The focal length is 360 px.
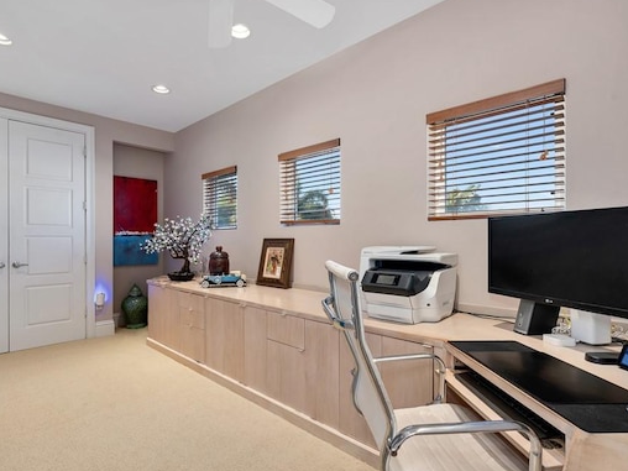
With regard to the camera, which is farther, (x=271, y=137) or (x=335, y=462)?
(x=271, y=137)

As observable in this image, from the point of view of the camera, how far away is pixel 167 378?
118 inches

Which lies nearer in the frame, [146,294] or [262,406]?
[262,406]

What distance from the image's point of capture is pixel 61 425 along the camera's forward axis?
2.17 meters

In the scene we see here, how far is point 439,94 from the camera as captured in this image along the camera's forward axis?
92.6 inches

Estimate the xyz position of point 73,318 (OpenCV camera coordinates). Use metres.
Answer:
(-2.88, 0.99, 4.01)

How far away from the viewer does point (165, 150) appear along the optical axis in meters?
4.89

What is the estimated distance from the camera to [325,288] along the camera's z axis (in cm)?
299

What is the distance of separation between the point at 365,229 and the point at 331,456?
4.96ft

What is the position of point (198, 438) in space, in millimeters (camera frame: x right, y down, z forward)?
(-721, 1257, 2121)

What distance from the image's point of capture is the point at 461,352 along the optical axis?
1492 mm

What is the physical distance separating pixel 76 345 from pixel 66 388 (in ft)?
4.34

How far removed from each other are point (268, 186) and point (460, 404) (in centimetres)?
251

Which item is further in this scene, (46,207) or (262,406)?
(46,207)

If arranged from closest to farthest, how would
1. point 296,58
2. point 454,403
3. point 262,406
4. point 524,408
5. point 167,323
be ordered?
point 524,408 < point 454,403 < point 262,406 < point 296,58 < point 167,323

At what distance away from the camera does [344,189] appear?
2863 millimetres

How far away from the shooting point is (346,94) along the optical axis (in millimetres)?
2862

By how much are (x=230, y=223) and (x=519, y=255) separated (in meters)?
2.98

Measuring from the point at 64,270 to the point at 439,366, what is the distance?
165 inches

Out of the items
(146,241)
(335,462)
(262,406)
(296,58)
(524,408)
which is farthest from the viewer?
(146,241)

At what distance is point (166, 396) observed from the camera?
267 cm

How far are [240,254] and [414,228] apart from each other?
2.05 metres

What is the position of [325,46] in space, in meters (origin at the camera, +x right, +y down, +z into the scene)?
(0.08, -1.46, 2.82)
